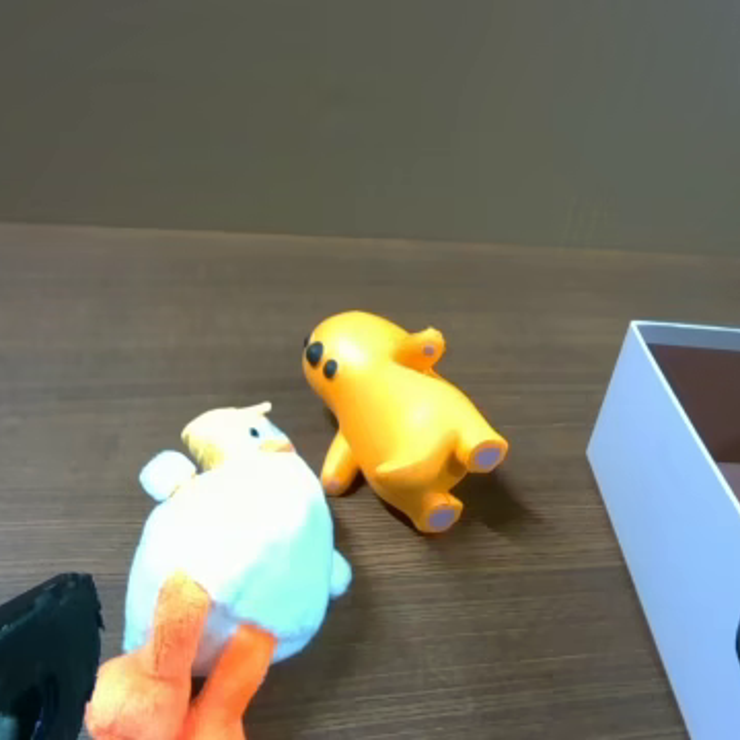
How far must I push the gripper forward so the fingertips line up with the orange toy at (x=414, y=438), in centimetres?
Around 19.1 cm to go.
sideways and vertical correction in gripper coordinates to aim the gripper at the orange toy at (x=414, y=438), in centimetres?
Move the gripper 0.4 cm to the left and 9.0 cm down.
